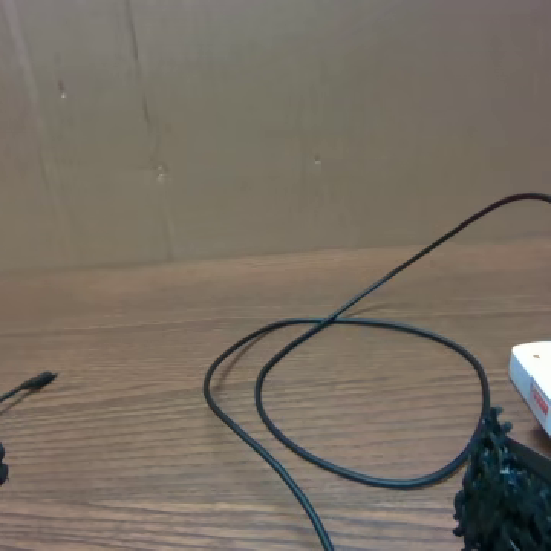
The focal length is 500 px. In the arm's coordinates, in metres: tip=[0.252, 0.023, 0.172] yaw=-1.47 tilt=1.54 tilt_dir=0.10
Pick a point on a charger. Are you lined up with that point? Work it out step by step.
Charger: pixel (335, 320)
Where the gripper would land if lowered vertically: below the picture
Offset right in the picture ~ 0.076 m
Offset up in the picture ~ 0.341 m
Picture right, in the arm's axes = (cos(yaw), sin(yaw)) = (cos(-1.47), sin(-1.47)) = (0.101, -0.995)
Picture up, in the arm's axes = (-sin(yaw), cos(yaw)) = (0.995, 0.101)
Move = offset right * picture right + offset up * picture up = 0.076 * (0.101, -0.995) + 0.341 * (0.995, 0.101) = (0.347, -0.041) m
New position = tip + move = (0.252, 0.023) + (0.347, -0.041) = (0.599, -0.018) m
Distance to move = sqrt(0.347**2 + (-0.041)**2) = 0.349 m
Lined up (within 0.02 m)? 0.349 >= 0.02, so no
